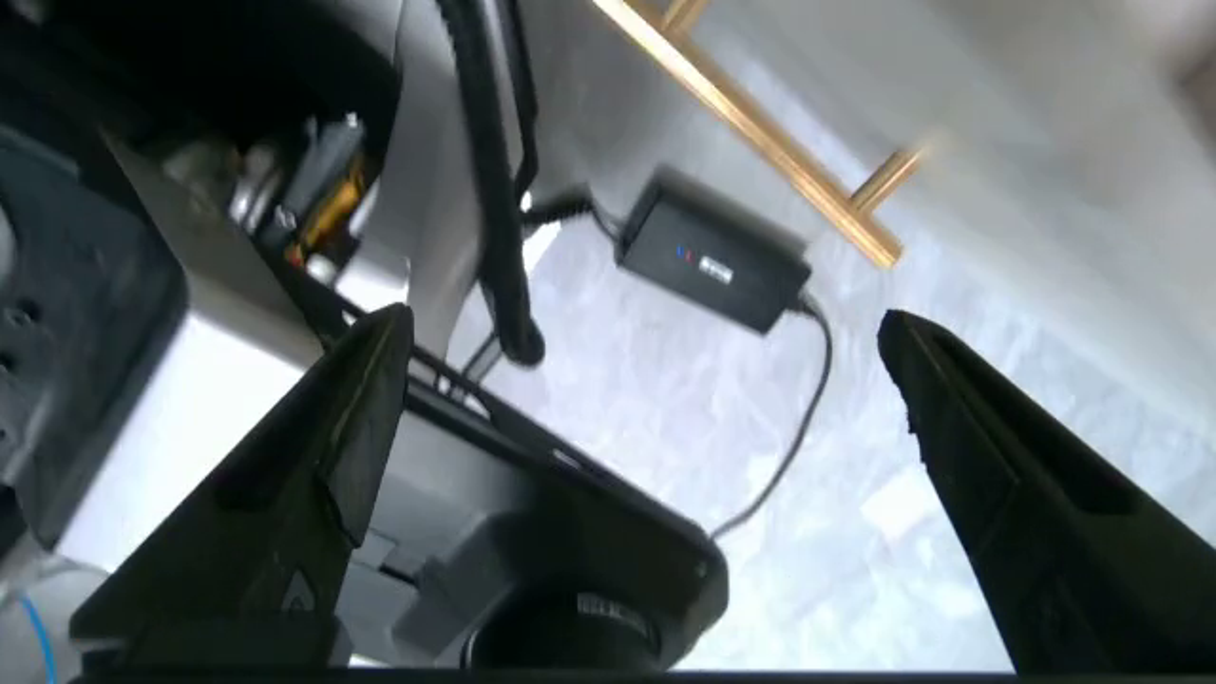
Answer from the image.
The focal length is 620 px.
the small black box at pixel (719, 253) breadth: 11.6 cm
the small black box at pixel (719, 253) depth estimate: 67.7 cm
